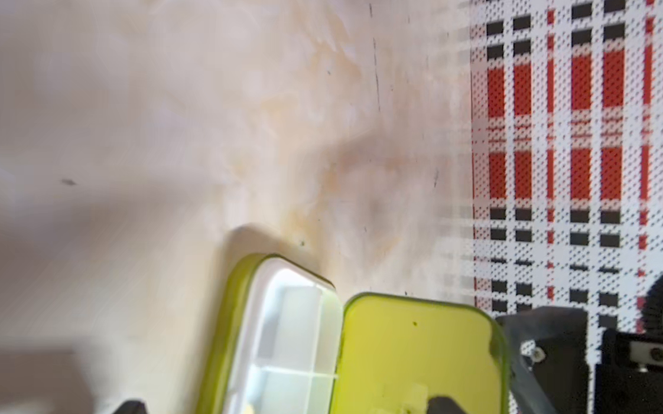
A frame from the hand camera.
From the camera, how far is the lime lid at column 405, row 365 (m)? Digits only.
0.178
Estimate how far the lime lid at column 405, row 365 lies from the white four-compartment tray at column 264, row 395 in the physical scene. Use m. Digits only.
0.062
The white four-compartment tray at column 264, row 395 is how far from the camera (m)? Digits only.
0.154
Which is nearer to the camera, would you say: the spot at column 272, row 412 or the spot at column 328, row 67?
spot at column 272, row 412
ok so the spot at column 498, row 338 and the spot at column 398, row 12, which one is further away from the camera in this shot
spot at column 398, row 12
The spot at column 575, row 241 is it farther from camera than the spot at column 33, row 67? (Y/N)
Y
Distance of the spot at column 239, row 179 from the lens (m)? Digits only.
0.139
